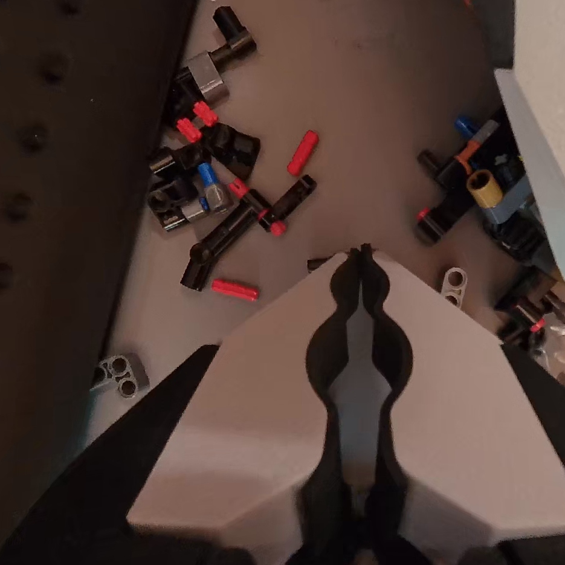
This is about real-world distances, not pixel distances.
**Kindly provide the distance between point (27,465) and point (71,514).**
11.1 centimetres

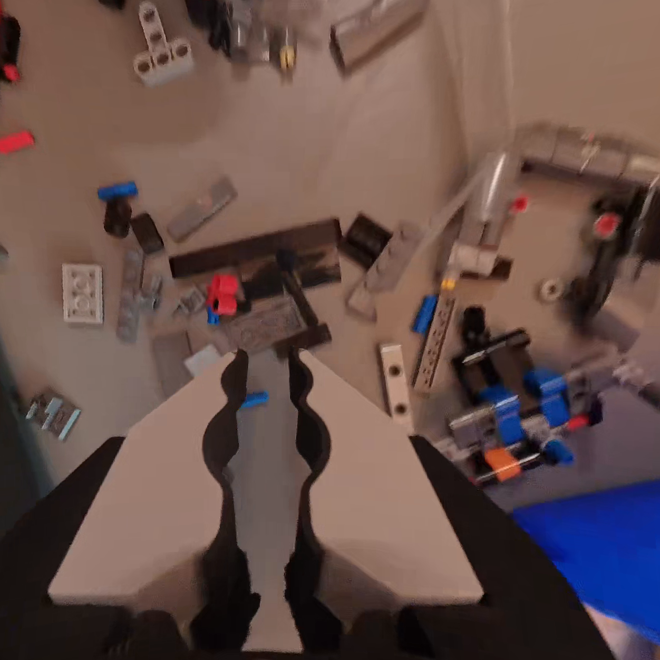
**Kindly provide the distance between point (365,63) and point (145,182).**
9.8 centimetres

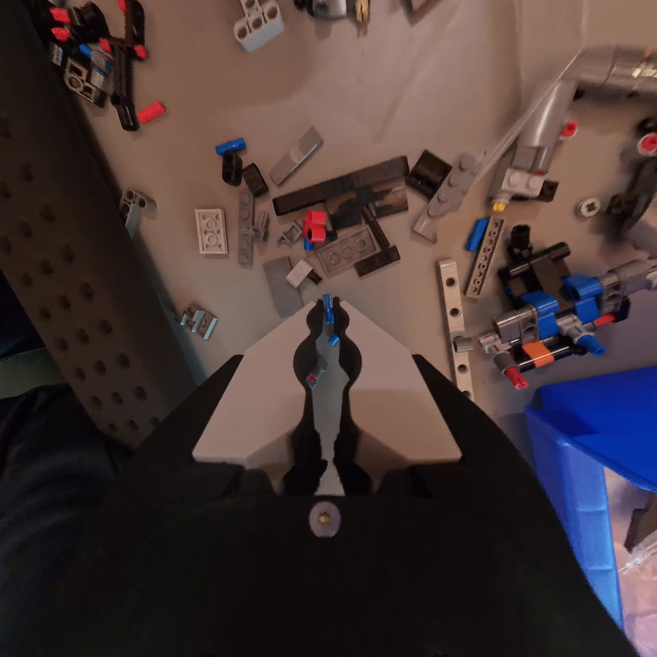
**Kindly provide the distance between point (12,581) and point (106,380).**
9.9 centimetres

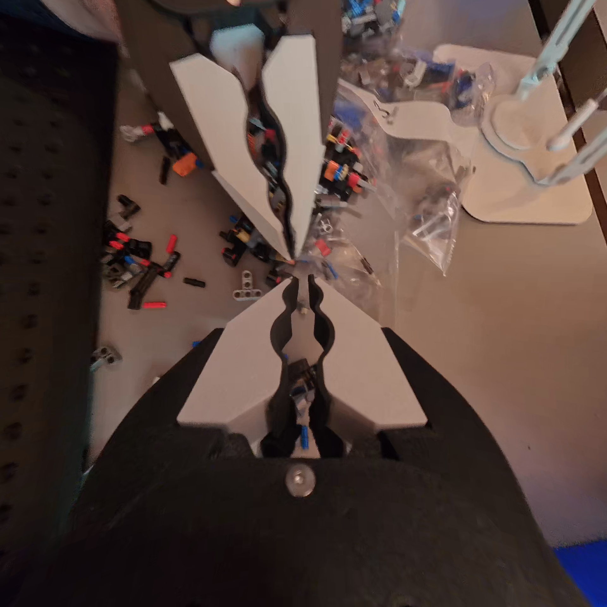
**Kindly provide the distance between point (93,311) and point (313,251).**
17.0 centimetres

